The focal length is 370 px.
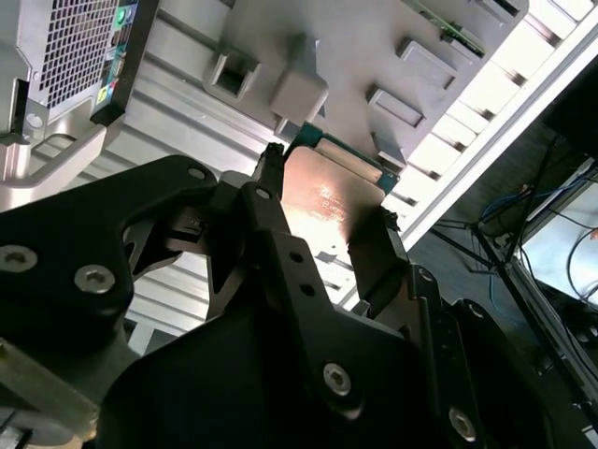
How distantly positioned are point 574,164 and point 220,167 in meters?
1.354

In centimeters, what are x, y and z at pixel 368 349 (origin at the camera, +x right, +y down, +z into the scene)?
(1.5, 2.8, 8.0)

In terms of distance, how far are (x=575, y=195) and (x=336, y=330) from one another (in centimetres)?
147.4

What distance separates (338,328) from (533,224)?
58.52 inches

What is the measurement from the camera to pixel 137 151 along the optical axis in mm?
398

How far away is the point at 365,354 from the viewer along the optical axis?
79 mm

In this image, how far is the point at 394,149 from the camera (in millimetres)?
371

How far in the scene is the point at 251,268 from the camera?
8.8 centimetres

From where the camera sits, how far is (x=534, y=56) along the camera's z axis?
0.336 meters

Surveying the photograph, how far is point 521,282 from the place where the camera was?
1081 millimetres

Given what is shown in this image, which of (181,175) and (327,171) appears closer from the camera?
(181,175)

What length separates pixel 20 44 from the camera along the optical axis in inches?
7.19

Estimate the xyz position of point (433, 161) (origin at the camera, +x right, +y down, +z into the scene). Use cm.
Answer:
(14.6, -6.6, 39.9)

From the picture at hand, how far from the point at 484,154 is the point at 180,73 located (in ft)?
1.055

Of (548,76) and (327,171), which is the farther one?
(548,76)

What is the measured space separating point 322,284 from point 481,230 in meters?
1.378

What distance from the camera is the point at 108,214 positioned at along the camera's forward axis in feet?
0.255

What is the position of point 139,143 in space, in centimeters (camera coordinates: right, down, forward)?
(-16.8, -8.4, 39.3)

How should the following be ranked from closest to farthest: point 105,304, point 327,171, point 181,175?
point 105,304 → point 181,175 → point 327,171

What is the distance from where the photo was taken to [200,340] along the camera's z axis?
6.6 cm

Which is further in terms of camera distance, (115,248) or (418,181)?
(418,181)

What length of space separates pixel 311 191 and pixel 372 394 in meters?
0.089

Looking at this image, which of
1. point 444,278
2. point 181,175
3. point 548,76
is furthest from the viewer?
point 444,278
